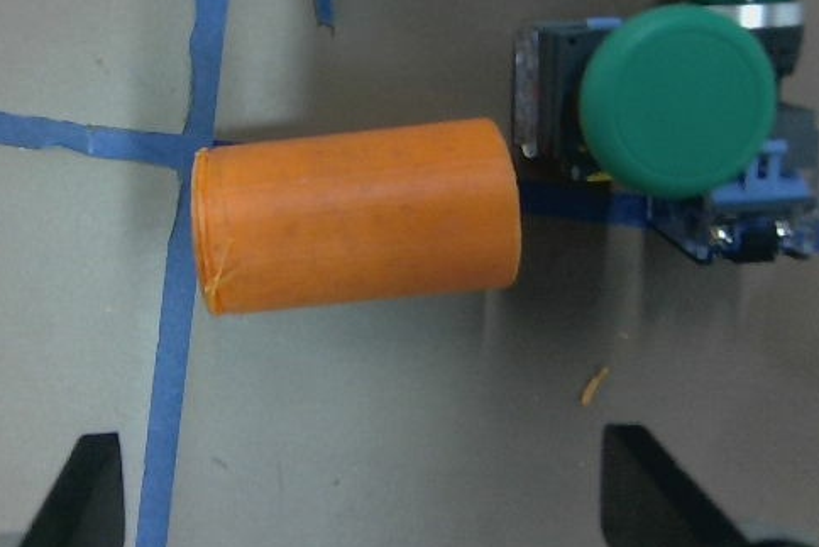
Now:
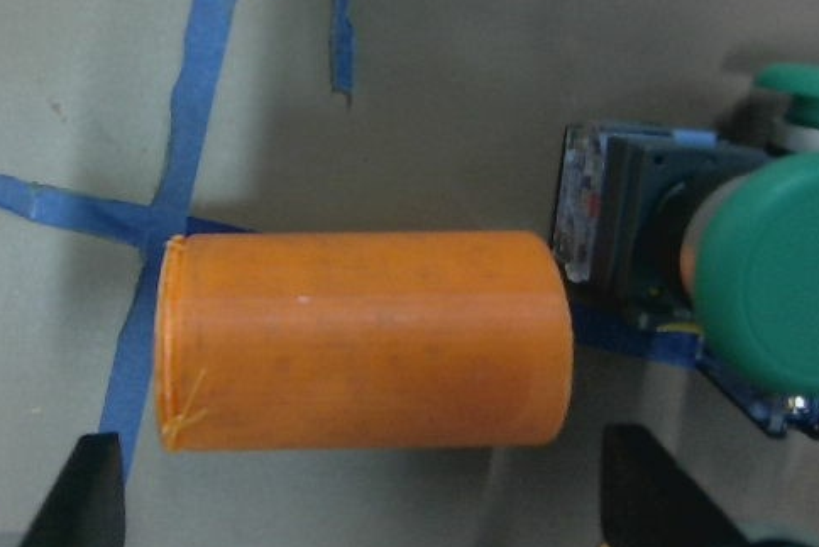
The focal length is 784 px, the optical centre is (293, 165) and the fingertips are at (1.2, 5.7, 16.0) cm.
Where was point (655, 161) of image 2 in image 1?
[570, 43]
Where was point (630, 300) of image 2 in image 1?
[563, 158]
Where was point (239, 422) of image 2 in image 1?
[263, 279]
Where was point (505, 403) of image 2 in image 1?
[469, 247]
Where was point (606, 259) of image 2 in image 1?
[545, 131]
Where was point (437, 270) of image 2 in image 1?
[406, 149]
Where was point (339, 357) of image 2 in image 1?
[334, 221]
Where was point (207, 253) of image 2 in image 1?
[226, 156]
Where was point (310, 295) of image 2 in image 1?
[308, 177]
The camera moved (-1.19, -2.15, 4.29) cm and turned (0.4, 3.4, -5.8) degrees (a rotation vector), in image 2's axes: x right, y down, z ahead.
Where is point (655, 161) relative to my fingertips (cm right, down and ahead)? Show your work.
Match in image 1: (570, 43)
Lens distortion: small
With the camera's turn undone = (570, 43) rotated by (-0.4, -3.4, 5.8) degrees = (529, 77)
Disparity in x = 529 - 655 = -126 px
Pixels from centre = 529 - 293 = 236 px
Depth = (focal length × move right - pixels from centre × move ahead) / disparity = (784 × (-1.19) - 236 × 4.29) / (-126) = (-932.96 - 1012.44) / (-126) = -1945.4 / (-126) = 15.4 cm
Right of the camera = (x - centre x) × depth / focal length = (655 - 293) × 15.4 / 784 = 7.1 cm
Down from the camera = (y - centre y) × depth / focal length = (161 - 165) × 15.4 / 784 = -0.1 cm
Offset = (right, down, depth) - fingertips = (7.1, -0.1, 15.4) - (1.2, 5.7, 16.0) = (5.9, -5.8, -0.6) cm
Between the fingers? no
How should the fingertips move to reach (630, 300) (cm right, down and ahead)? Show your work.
Match in image 1: (563, 158)
Lens distortion: small
With the camera's turn undone = (563, 158) rotated by (-0.4, -3.4, 5.8) degrees = (511, 188)
Disparity in x = 511 - 630 = -119 px
Pixels from centre = 511 - 293 = 218 px
Depth = (focal length × move right - pixels from centre × move ahead) / disparity = (784 × (-1.19) - 218 × 4.29) / (-119) = (-932.96 - 935.22) / (-119) = -1868.18 / (-119) = 15.7 cm
Right of the camera = (x - centre x) × depth / focal length = (630 - 293) × 15.7 / 784 = 6.7 cm
Down from the camera = (y - centre y) × depth / focal length = (300 - 165) × 15.7 / 784 = 2.7 cm
Offset = (right, down, depth) - fingertips = (6.7, 2.7, 15.7) - (1.2, 5.7, 16.0) = (5.5, -3.0, -0.3) cm
Between the fingers? no
